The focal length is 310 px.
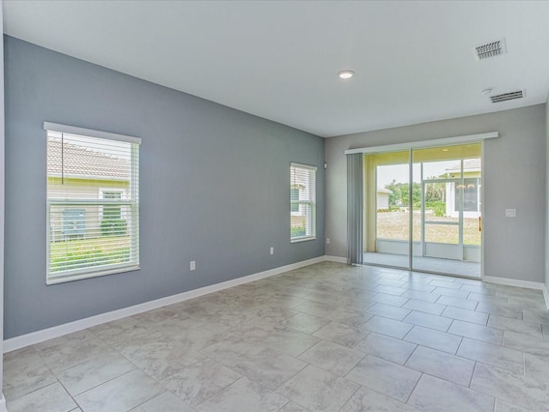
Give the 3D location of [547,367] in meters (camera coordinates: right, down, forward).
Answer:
(2.10, 1.24, 2.37)

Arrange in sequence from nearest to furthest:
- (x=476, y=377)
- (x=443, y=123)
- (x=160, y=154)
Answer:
(x=476, y=377) < (x=160, y=154) < (x=443, y=123)

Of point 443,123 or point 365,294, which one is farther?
point 443,123

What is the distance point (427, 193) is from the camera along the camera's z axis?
6.93m

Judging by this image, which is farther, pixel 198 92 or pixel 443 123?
pixel 443 123

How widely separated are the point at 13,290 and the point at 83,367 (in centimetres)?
102

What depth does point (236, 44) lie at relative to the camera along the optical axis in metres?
2.91

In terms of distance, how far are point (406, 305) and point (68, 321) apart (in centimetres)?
374

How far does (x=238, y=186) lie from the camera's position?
495cm

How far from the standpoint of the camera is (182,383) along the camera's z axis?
7.39 feet

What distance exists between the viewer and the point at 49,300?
3036 mm

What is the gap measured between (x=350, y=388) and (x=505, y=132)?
4.69 metres

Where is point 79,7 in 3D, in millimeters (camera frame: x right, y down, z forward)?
(-1466, -1498, 2413)

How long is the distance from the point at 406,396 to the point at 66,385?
2345mm

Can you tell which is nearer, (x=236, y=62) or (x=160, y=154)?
(x=236, y=62)

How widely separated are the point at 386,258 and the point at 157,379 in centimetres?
578

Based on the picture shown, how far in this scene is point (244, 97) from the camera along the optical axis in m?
4.32

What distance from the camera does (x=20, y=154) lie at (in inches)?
112

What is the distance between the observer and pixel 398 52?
2978mm

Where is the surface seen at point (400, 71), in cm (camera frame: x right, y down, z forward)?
(137, -146, 338)

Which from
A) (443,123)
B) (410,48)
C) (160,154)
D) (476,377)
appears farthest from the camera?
(443,123)

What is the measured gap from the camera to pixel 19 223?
286 centimetres

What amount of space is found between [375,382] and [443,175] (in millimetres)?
5652
